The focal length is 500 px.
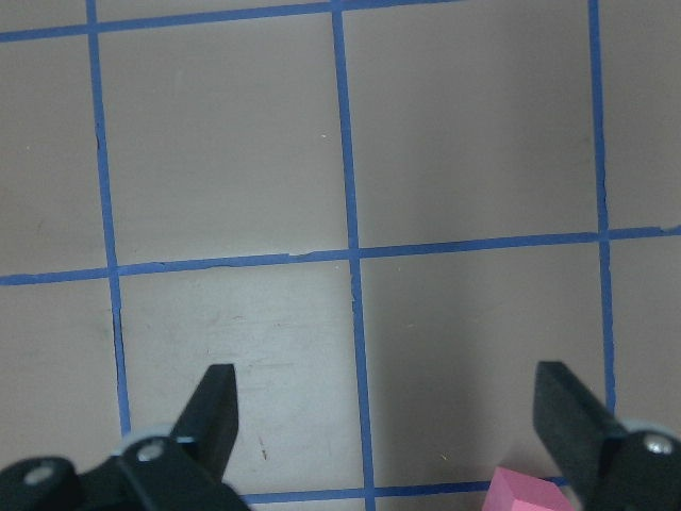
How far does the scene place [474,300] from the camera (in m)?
0.48

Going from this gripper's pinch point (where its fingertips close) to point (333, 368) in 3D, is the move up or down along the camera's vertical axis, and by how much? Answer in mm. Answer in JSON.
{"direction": "down", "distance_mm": 74}

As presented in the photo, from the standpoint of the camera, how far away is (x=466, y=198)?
475 mm

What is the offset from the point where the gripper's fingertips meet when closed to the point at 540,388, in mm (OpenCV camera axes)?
(42, -1, -19)

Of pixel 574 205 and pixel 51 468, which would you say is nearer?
pixel 51 468

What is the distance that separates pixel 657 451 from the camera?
3.74 inches

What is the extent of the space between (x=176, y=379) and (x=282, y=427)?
115 mm

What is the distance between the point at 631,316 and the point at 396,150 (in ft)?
0.91

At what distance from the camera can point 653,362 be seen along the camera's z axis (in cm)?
47.8

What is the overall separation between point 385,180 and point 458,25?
6.32 inches

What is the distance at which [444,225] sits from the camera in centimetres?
47.7

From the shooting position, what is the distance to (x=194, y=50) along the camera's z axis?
0.47 m

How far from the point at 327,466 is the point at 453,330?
0.18m

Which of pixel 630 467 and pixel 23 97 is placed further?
pixel 23 97

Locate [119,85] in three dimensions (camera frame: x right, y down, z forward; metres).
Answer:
(-0.221, -0.162, 0.478)

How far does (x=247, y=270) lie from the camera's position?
0.48 m

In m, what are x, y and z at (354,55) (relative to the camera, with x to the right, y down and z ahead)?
(0.006, -0.187, 0.472)

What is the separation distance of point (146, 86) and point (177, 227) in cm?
13.8

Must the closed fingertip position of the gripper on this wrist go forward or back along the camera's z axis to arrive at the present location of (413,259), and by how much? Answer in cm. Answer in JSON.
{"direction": "forward", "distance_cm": 31.9}

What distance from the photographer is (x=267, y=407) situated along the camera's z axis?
488 mm

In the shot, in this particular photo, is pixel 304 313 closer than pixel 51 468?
No

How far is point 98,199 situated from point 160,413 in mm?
218

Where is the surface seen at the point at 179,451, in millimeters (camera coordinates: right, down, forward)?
(-35, 40, 101)

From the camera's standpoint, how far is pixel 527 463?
484 millimetres

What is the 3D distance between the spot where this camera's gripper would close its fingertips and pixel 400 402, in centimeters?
34.5
